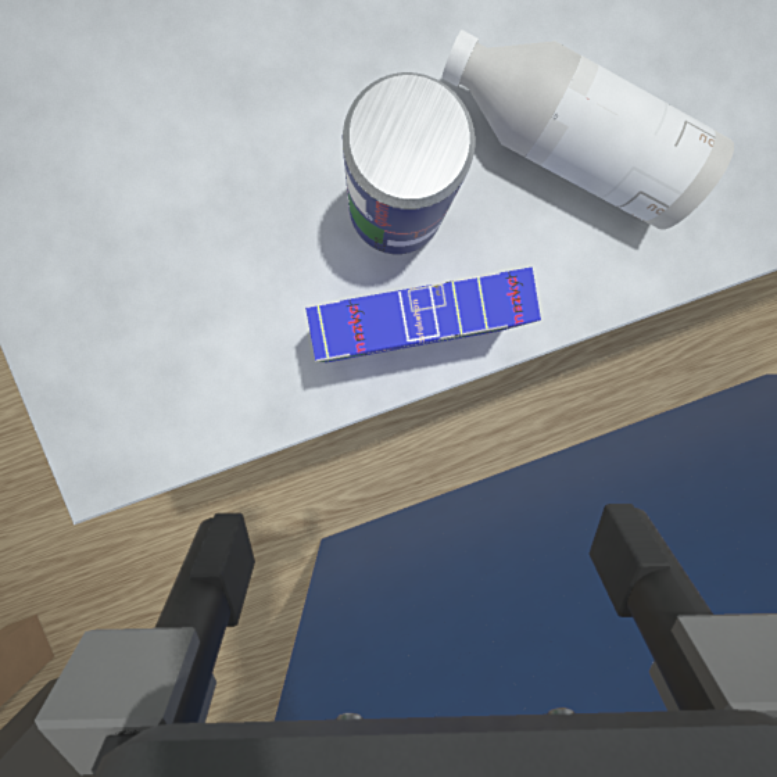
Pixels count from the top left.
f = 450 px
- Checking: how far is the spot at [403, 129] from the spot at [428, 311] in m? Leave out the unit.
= 0.101
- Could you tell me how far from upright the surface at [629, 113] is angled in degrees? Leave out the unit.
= 88
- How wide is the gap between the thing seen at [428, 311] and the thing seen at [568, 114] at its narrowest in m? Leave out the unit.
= 0.089
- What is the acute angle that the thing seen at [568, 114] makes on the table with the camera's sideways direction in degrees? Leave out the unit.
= 26
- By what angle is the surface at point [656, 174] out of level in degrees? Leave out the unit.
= 40
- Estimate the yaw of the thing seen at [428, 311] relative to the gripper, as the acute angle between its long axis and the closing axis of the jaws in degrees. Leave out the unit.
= 9
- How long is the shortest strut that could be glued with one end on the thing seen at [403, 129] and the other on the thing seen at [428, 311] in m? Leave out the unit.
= 0.039
